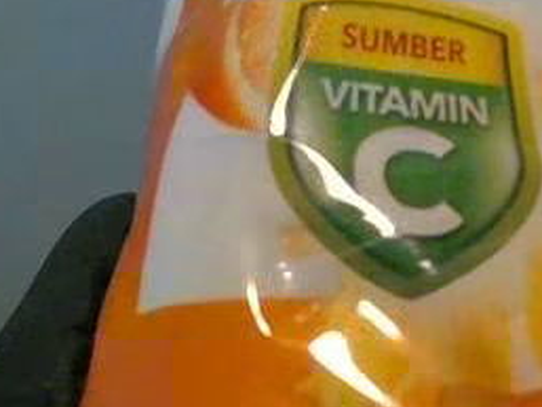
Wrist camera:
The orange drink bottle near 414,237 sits 6.4 cm from the camera.
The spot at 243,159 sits 6.6 cm from the camera.
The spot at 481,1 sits 6.8 cm from the camera.
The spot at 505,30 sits 6.8 cm from the camera.
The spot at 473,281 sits 6.3 cm from the camera.
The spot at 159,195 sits 6.9 cm from the camera.
